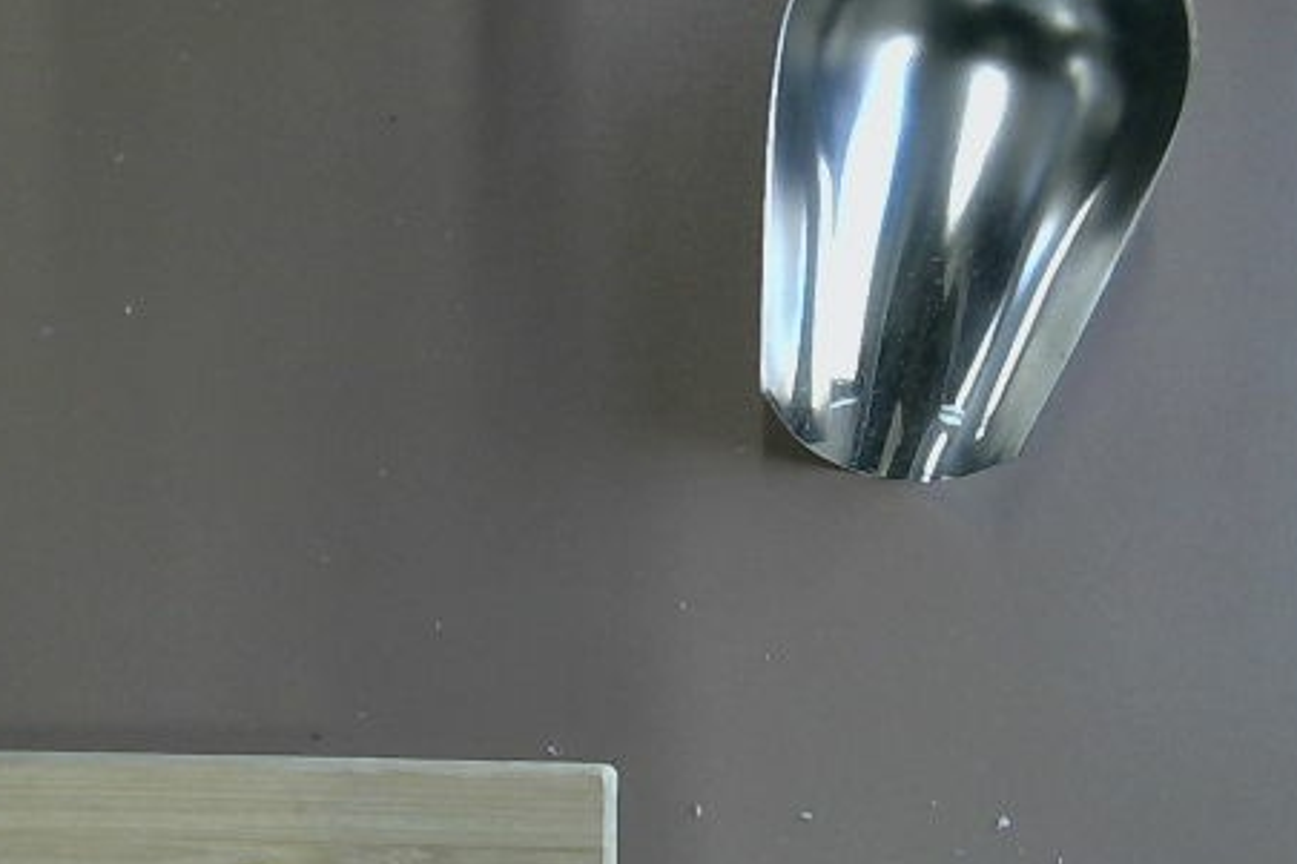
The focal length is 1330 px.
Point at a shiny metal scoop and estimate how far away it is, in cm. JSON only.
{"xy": [988, 38], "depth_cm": 32.3}
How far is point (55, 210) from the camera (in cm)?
36.9
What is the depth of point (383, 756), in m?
0.36
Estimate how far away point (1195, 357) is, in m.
0.35
